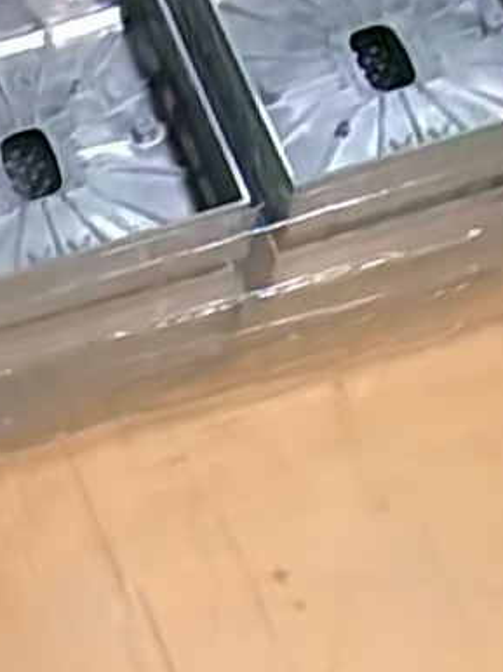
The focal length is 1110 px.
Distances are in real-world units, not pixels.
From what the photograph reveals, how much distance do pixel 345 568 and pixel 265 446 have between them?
64mm

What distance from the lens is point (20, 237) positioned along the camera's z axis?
1.423 feet

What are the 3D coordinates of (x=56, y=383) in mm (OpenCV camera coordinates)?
(-82, 20, 466)

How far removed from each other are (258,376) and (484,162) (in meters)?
0.129

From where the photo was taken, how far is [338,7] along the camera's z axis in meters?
0.499

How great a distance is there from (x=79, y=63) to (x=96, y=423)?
0.151 m

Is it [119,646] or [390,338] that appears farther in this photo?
[390,338]

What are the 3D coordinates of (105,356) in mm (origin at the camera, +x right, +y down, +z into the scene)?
(-61, 8, 464)

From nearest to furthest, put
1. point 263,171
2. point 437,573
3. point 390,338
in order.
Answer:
point 263,171, point 437,573, point 390,338

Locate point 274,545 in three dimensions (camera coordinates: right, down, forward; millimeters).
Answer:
(10, 88, 463)

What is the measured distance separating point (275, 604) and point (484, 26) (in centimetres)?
25.6

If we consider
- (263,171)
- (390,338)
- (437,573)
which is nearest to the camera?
(263,171)

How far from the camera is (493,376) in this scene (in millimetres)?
513

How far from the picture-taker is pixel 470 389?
1.666 ft

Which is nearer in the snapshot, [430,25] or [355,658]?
[355,658]

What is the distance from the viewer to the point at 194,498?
47.2cm

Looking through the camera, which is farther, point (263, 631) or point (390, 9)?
point (390, 9)

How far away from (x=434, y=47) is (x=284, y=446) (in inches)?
6.89

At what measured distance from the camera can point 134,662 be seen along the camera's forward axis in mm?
438

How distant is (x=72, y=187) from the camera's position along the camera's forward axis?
44.5cm

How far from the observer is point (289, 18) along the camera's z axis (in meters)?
0.498

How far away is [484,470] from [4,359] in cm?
21.1

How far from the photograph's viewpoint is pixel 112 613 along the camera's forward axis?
444 millimetres
